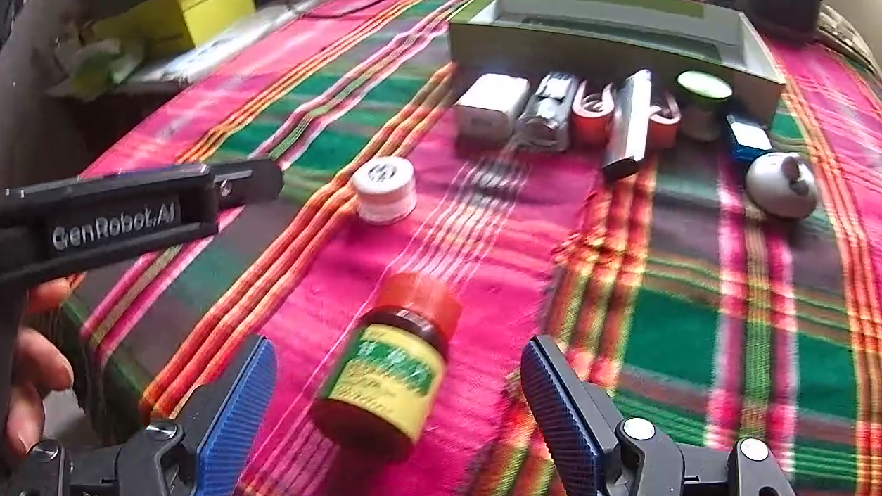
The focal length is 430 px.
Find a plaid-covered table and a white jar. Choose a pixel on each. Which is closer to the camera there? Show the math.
Plaid-covered table: pixel (750, 323), depth ≈ 12.2 cm
White jar: pixel (385, 188), depth ≈ 18.6 cm
Comparison: 12.2 < 18.6
Closer to the camera: plaid-covered table
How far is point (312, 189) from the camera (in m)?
0.226
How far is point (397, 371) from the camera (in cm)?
11.0
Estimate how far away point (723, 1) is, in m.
0.395
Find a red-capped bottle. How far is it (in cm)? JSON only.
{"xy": [391, 366], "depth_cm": 11.0}
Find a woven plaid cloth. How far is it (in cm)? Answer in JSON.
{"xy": [714, 323], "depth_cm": 12.7}
